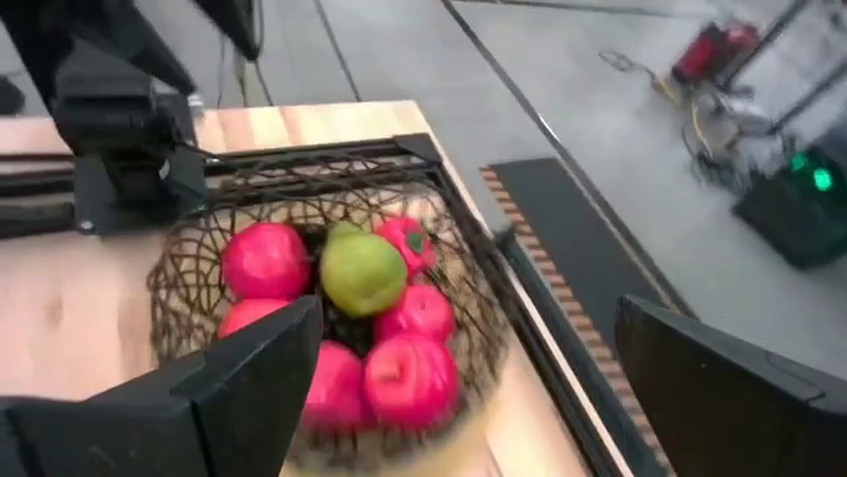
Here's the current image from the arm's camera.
With axes x right, y down, z forward, give the vector in mm that goes from the camera to the red apple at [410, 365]. (-12, 96, 331)
